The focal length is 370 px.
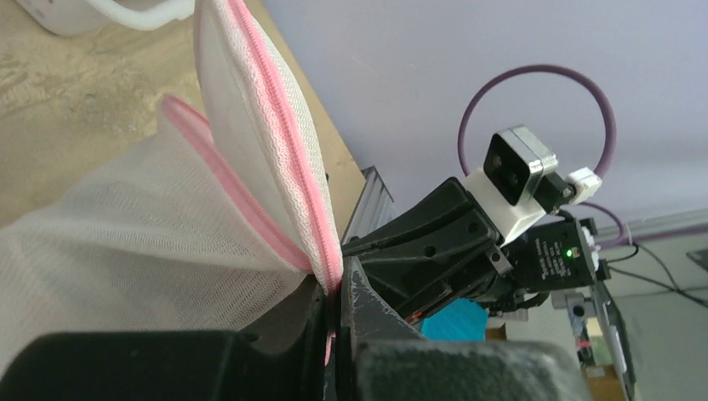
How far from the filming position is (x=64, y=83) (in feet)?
1.012

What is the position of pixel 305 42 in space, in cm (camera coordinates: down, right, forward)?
(-27.7, -8.6, 64.1)

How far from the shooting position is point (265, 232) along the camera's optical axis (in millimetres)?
130

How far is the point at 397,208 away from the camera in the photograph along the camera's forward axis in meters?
0.834

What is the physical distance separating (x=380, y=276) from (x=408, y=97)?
0.481 meters

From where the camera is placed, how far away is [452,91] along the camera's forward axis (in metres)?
0.633

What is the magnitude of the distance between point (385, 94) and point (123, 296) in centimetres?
58.8

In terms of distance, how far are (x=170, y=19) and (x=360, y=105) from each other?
0.432 meters

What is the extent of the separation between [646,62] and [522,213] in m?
0.480

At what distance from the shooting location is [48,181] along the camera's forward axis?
281mm

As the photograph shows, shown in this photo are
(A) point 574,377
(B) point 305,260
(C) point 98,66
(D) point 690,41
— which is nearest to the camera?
(A) point 574,377

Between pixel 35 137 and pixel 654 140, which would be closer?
pixel 35 137

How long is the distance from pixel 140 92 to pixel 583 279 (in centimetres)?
43.4

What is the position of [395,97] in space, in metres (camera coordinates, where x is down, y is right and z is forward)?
(-0.187, 0.075, 0.665)

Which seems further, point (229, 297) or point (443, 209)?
point (443, 209)

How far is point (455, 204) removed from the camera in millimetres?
254

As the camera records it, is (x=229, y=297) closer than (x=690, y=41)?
Yes

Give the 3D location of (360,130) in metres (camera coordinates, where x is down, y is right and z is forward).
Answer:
(-0.137, 0.013, 0.722)

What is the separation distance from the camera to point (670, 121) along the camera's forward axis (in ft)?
1.888

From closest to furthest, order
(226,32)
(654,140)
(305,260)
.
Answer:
(226,32) → (305,260) → (654,140)

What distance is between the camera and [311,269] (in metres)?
0.126

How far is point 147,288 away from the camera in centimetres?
14.4

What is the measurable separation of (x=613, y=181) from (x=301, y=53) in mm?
614
